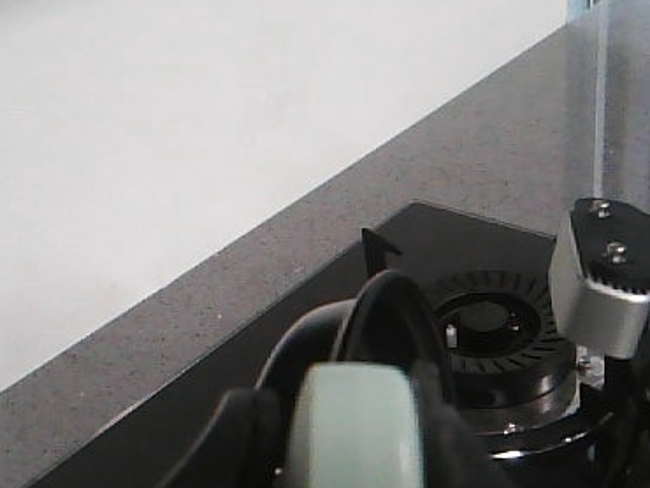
[INFO] pixel [20, 439] depth from viewpoint: 57cm.
[INFO] pixel [332, 81] distance from lens: 78cm.
[INFO] pixel [645, 176] depth: 74cm.
